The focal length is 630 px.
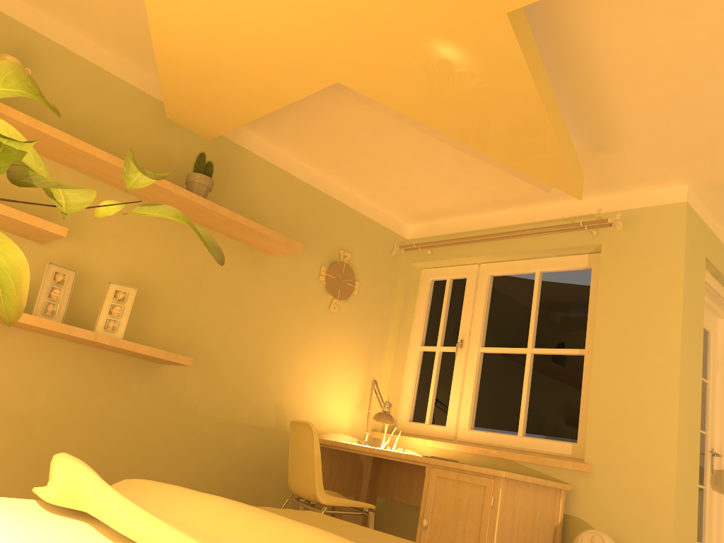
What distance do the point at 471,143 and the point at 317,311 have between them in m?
1.66

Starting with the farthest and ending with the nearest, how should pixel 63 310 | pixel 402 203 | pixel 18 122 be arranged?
pixel 402 203 → pixel 63 310 → pixel 18 122

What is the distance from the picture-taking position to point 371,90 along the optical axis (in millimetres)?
2681

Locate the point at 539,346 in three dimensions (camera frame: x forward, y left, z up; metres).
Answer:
(3.93, -1.11, -0.47)

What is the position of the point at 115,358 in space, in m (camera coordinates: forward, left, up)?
(3.15, 1.24, -0.44)

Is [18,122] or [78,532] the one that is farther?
[18,122]

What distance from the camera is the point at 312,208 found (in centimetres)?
415

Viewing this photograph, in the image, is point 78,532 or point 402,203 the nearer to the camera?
point 78,532

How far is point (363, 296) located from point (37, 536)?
3194mm

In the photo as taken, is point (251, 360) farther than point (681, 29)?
Yes

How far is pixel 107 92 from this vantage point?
3.21 meters

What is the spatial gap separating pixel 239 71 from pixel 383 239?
2116 mm

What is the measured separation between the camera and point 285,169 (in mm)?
4012

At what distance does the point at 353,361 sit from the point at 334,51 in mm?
2380

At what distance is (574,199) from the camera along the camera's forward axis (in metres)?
3.88

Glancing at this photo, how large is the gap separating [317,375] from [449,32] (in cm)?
247

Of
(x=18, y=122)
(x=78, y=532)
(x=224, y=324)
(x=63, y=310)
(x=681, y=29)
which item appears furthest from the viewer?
(x=224, y=324)

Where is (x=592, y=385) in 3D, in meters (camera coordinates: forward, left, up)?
(3.46, -1.27, -0.63)

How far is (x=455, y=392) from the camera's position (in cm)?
422

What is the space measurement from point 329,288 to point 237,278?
718 millimetres

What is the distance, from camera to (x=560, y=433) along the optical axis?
3.65m

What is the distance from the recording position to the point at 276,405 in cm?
383

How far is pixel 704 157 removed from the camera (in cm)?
316
